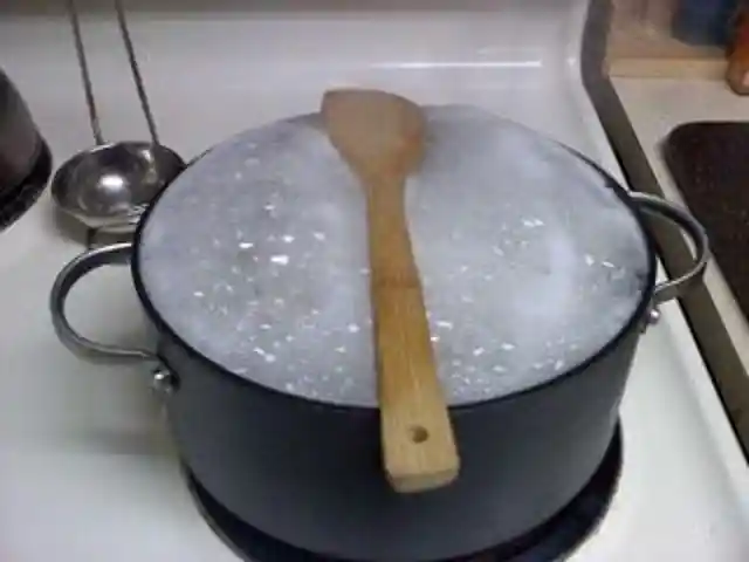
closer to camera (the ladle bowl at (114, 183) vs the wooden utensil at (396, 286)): wooden utensil
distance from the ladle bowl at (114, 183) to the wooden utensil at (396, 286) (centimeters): 36.7
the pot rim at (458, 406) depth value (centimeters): 79.3
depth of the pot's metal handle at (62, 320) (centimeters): 87.6
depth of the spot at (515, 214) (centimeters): 90.5
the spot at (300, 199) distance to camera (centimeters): 91.2
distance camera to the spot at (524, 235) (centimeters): 89.1
